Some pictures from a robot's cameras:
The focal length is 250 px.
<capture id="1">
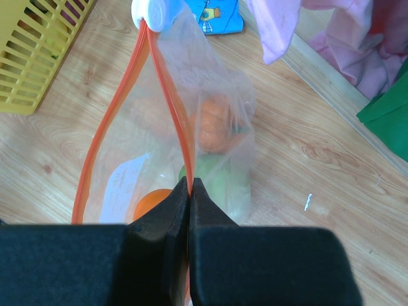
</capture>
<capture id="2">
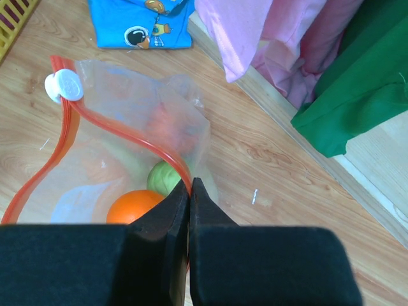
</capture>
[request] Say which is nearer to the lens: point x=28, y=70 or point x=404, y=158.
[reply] point x=28, y=70
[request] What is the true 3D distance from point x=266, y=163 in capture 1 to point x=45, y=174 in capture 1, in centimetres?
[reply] 36.1 centimetres
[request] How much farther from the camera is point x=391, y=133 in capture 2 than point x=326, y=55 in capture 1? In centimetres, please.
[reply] 13.3 centimetres
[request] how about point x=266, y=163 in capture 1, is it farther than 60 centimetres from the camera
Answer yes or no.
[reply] no
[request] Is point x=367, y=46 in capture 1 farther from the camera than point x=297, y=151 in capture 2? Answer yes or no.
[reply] no
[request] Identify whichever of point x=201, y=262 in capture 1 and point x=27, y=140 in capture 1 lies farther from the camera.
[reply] point x=27, y=140 in capture 1
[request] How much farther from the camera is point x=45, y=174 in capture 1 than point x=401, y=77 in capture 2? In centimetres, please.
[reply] 25.2 centimetres
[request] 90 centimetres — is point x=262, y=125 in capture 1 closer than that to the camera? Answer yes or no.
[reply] yes
